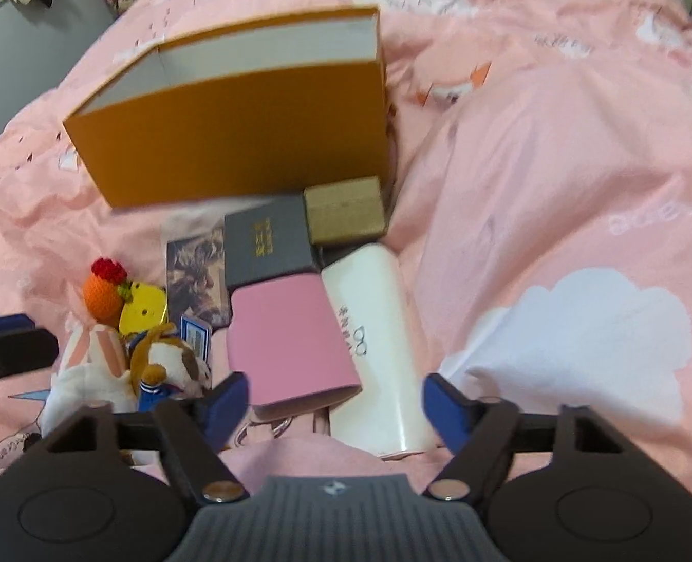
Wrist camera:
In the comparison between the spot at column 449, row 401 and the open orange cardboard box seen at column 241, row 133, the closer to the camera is the spot at column 449, row 401.
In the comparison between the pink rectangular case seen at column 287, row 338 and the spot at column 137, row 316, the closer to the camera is the pink rectangular case seen at column 287, row 338.
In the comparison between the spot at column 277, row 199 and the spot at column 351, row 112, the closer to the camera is the spot at column 351, row 112.
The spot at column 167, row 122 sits 27.0 cm from the camera.
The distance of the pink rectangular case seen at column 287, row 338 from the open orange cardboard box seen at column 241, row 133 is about 16.2 cm.
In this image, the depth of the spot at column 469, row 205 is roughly 24.5 cm.
